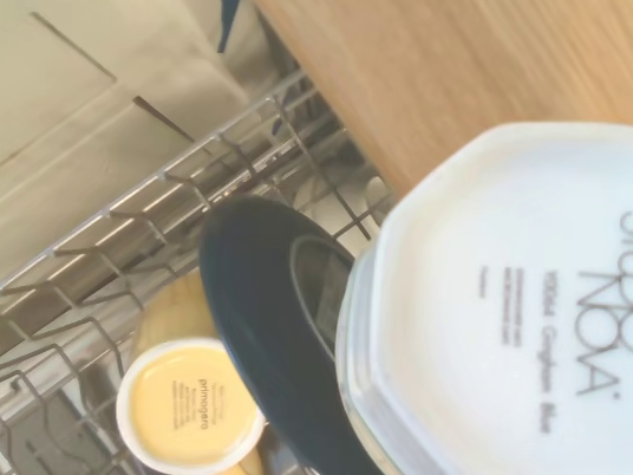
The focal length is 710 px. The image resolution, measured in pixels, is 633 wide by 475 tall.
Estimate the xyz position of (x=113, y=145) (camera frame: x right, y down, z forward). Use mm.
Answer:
(-141, -64, 502)

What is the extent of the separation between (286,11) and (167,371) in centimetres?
22.4

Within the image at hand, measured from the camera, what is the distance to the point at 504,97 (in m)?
0.208

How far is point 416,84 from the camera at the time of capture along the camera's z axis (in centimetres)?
20.8

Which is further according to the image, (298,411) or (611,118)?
(298,411)

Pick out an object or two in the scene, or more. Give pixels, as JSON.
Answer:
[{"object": "grey wire rack", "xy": [100, 253]}]

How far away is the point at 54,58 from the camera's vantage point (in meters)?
0.358

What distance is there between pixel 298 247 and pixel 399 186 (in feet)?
0.574

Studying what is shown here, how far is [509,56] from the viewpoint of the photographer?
20.8 cm

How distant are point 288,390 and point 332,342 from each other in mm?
43

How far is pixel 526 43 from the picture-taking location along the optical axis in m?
0.208

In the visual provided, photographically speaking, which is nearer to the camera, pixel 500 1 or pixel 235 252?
pixel 500 1

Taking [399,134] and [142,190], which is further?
[142,190]

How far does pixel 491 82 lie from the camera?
0.208 m

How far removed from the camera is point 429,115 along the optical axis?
0.684 feet

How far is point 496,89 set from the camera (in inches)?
8.20

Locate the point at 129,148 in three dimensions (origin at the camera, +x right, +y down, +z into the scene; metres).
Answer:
(-0.135, -0.065, 0.522)

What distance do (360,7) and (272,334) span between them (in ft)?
0.533
